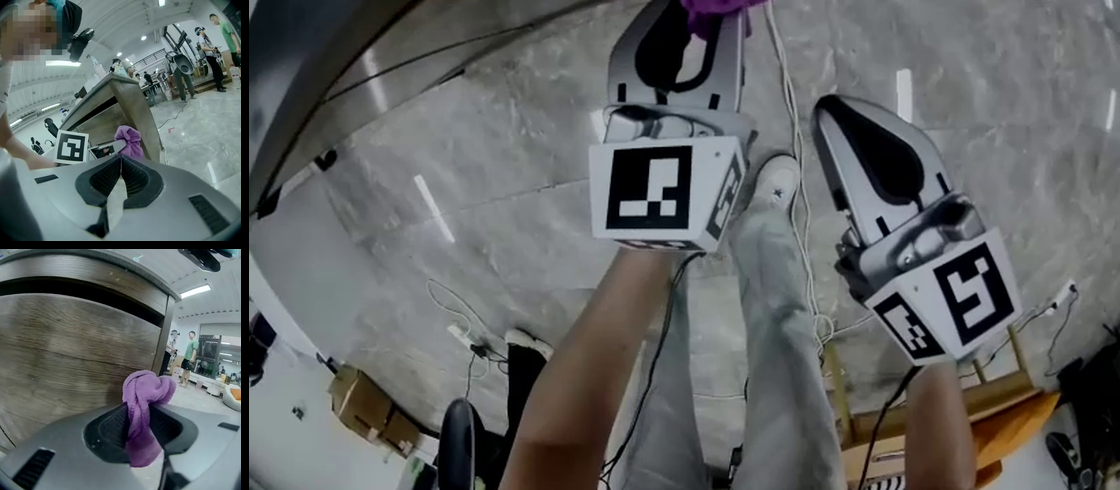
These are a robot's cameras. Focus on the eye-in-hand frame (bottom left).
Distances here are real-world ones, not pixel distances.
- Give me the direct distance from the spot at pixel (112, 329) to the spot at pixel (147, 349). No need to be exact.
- 6 cm
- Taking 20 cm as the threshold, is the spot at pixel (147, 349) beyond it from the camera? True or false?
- False
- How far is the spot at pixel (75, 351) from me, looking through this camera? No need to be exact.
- 10 cm
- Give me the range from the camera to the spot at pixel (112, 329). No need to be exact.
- 10 cm
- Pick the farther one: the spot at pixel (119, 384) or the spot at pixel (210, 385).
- The spot at pixel (210, 385)
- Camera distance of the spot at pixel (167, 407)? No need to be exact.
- 7 cm
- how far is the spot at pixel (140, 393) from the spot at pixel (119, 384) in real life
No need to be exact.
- 4 cm
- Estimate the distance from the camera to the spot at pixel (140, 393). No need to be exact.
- 9 cm
